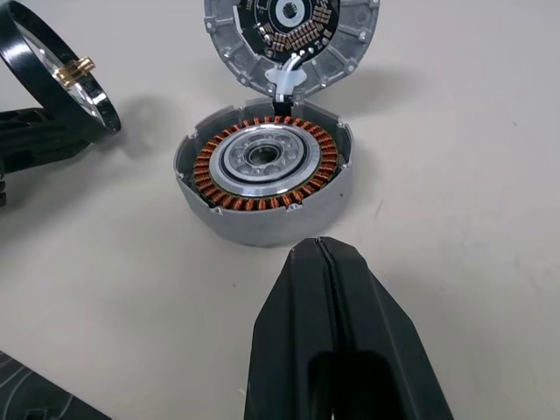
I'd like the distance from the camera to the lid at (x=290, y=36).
193 millimetres
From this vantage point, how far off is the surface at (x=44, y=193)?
225 millimetres
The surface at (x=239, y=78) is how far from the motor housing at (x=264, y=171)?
68 millimetres
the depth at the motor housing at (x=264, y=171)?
177 millimetres
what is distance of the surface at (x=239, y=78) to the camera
207 millimetres
